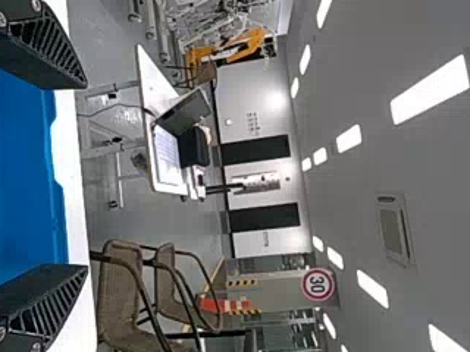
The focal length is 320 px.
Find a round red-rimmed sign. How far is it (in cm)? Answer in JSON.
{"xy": [317, 282], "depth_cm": 466.5}
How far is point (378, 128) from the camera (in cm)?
411.5
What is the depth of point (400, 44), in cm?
330.0
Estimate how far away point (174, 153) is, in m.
1.535
